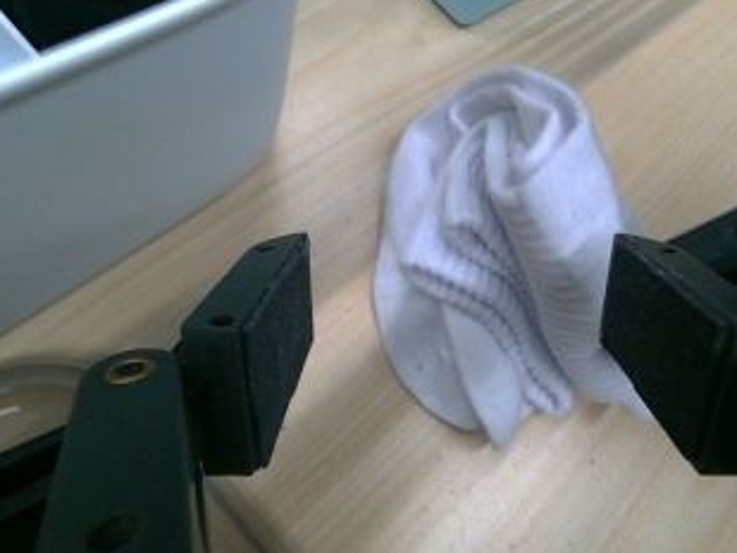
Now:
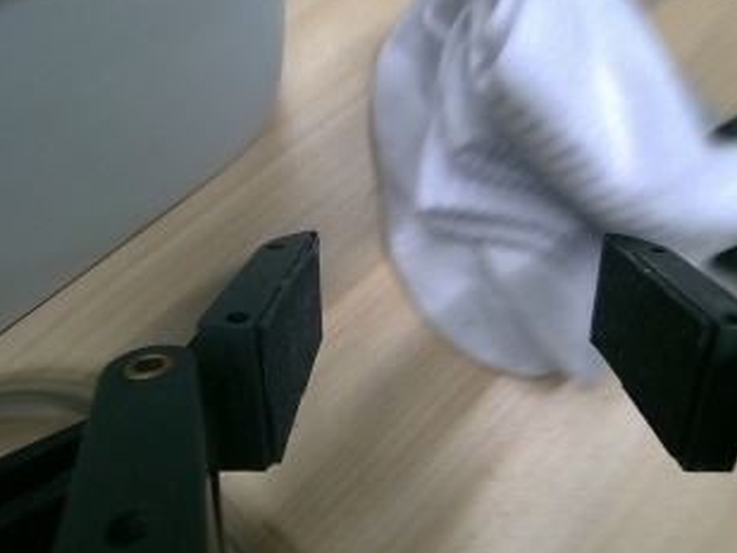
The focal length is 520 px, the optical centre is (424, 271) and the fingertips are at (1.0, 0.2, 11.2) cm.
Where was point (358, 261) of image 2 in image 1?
[334, 276]
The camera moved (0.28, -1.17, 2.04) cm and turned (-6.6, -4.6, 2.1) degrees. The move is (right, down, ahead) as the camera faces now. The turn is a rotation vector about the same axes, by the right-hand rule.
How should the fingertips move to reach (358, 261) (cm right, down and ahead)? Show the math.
In image 1: (334, 276)
Lens distortion: small
Without the rotation = (334, 276) rotated by (6.6, 4.6, -2.1) degrees = (375, 219)
Disparity in y = 219 - 261 = -42 px
Pixels from centre = 219 - 271 = -52 px
Depth = (focal length * move down - pixels from centre * move ahead) / disparity = (520 * (-1.17) - (-52) * 2.04) / (-42) = (-608.4 - (-106.08)) / (-42) = -502.32 / (-42) = 12.0 cm
Right of the camera = (x - centre x) * depth / focal length = (358 - 424) * 12.0 / 520 = -1.5 cm
Down from the camera = (y - centre y) * depth / focal length = (261 - 271) * 12.0 / 520 = -0.2 cm
From the fingertips = (right, down, depth) - fingertips = (-1.5, -0.2, 12.0) - (1.0, 0.2, 11.2) = (-2.5, -0.4, 0.8) cm
Between the fingers? maybe
